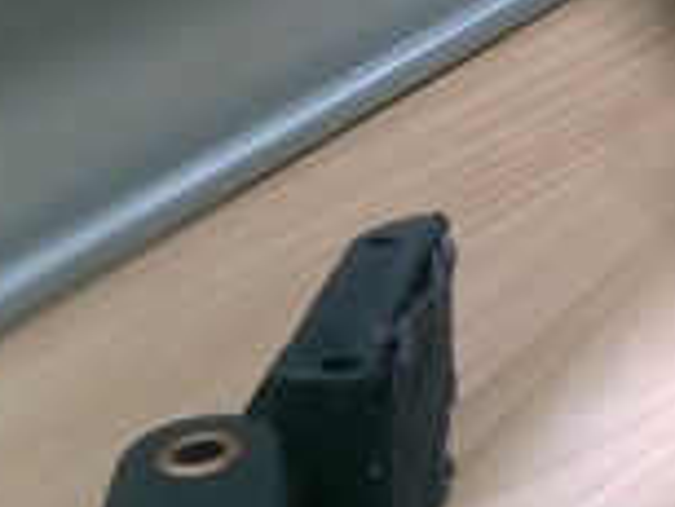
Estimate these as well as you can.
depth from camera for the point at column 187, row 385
0.177 meters
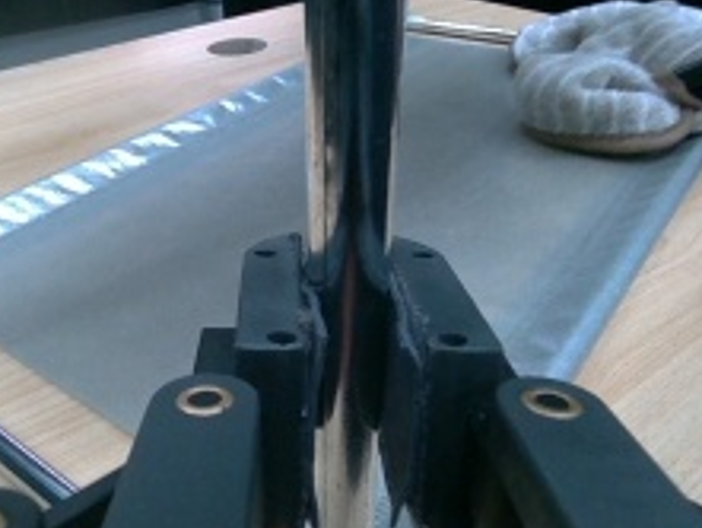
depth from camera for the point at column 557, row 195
0.346 meters
